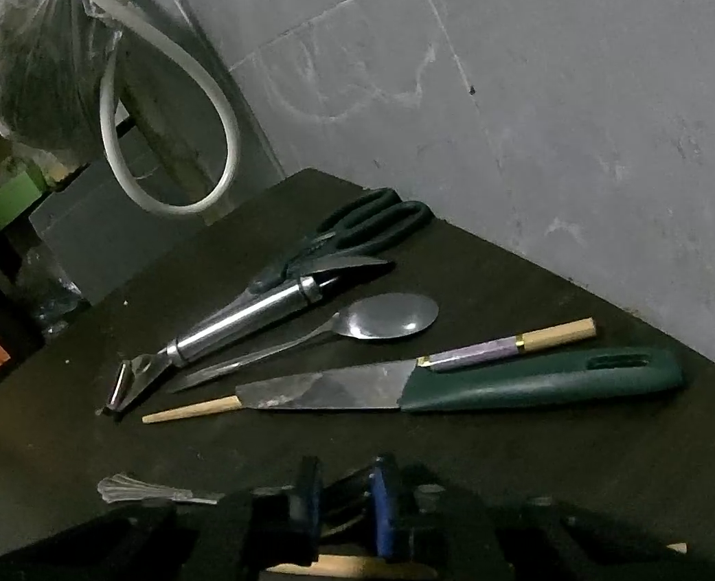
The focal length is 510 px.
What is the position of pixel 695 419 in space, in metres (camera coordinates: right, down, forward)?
(0.105, 0.036, 0.129)

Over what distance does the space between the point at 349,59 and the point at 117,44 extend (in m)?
0.435

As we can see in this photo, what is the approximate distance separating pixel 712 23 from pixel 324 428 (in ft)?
0.630

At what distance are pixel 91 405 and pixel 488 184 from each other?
11.86 inches

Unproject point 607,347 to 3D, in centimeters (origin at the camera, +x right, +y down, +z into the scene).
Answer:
(9.2, 1.9, 17.0)

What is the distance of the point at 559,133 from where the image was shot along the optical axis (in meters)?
0.161

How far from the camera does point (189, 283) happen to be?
1.387ft

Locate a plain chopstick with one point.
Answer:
(352, 568)

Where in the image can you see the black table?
(545, 487)

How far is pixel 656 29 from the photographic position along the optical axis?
0.097 metres

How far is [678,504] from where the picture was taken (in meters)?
0.111

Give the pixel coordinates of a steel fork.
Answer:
[147,491]

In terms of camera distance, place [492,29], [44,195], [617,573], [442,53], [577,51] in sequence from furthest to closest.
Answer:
[44,195]
[442,53]
[492,29]
[577,51]
[617,573]

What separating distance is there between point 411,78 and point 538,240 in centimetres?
9.8

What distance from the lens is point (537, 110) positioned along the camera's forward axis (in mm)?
165

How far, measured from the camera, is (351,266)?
0.905ft

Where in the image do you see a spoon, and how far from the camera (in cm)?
[380, 319], 23.5 cm

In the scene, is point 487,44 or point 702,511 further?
point 487,44

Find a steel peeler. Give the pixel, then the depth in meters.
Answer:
(229, 336), 0.289 meters

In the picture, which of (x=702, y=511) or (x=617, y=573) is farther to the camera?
(x=702, y=511)

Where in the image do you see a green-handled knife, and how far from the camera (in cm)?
(476, 395), 17.0 cm

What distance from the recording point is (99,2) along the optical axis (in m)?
0.488

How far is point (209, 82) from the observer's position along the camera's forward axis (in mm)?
609
